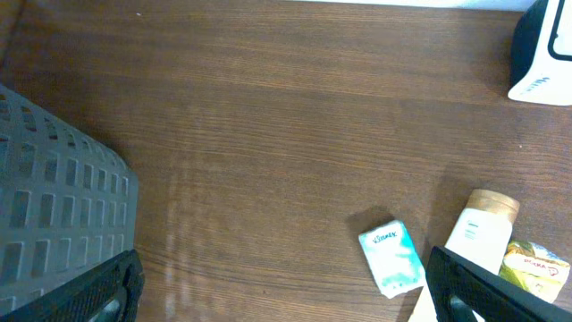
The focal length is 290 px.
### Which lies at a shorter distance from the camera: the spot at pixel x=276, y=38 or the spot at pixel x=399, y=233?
the spot at pixel x=399, y=233

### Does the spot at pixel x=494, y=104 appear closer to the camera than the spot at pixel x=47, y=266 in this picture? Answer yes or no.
no

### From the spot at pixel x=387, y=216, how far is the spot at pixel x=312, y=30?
11.4 inches

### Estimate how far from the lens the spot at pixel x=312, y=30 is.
17.2 inches

